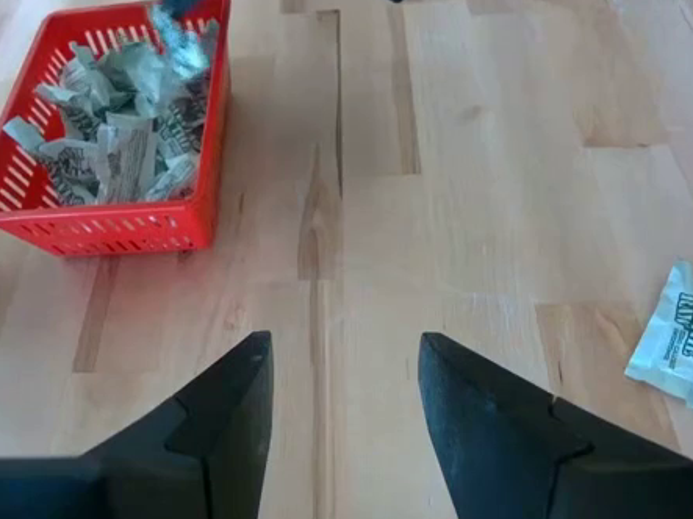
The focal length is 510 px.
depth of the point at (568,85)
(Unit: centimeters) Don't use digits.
thirty-one centimetres
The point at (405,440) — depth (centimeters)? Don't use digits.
twenty-one centimetres
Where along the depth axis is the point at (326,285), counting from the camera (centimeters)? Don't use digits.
twenty-five centimetres
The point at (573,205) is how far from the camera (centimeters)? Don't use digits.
twenty-seven centimetres
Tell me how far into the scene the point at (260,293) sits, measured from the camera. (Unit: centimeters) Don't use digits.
twenty-five centimetres
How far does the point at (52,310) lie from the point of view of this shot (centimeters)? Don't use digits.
twenty-five centimetres
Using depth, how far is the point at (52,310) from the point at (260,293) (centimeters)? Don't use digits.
eleven centimetres
